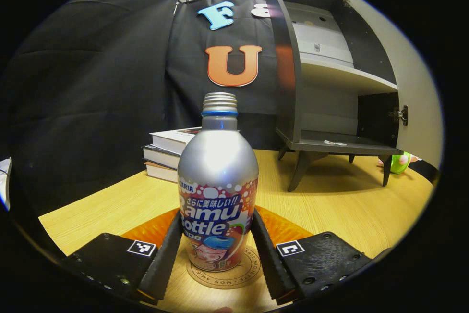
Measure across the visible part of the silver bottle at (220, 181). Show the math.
True size ≈ 5.4 cm
Endpoints: (178, 181), (258, 181)
Size in the image = 258 - 178 = 80 px
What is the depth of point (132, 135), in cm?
70.1
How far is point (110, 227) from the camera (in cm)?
16.1
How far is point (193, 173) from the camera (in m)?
0.090
